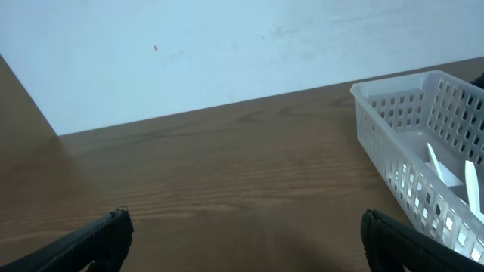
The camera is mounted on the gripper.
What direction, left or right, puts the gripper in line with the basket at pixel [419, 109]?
right

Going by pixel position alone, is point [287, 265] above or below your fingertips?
below

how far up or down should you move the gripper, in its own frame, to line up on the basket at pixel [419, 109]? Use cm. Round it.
down 5cm

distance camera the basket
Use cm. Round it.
approx. 37cm

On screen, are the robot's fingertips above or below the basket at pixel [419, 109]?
below

